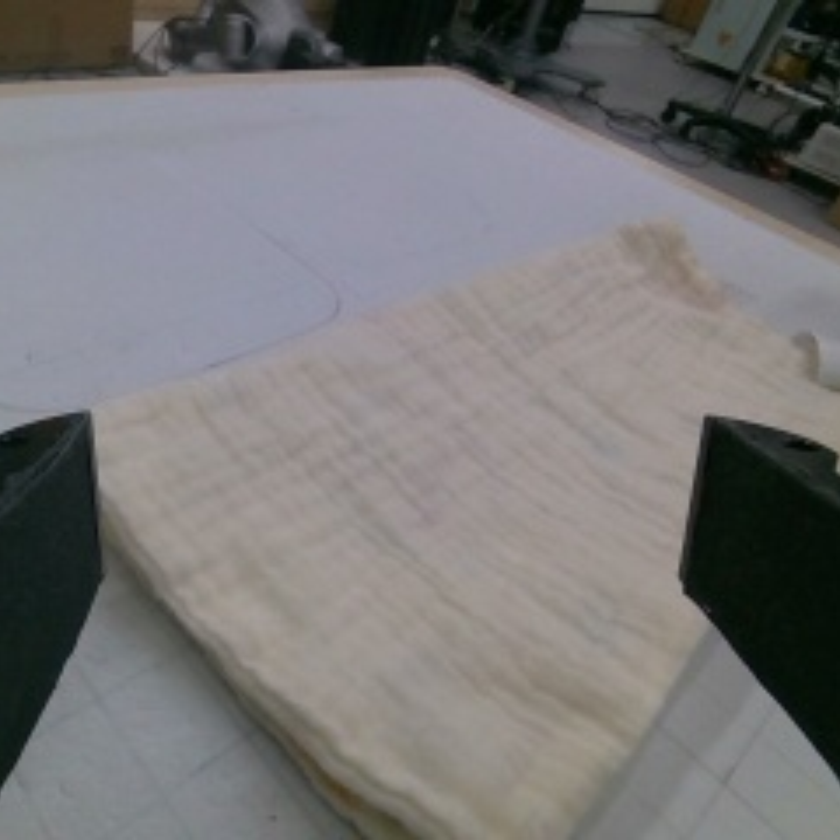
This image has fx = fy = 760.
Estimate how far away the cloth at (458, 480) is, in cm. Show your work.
True size ≈ 13.6 cm
Edge pixels: (288, 344), (684, 662)
Apparent size = √((684 − 288)² + (662 − 344)²) = 508 px
Depth = focal length × true size / apparent size = 760 × 13.6 / 508 = 20.3 cm
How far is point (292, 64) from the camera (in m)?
2.364
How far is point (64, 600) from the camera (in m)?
0.088
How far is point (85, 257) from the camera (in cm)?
28.1
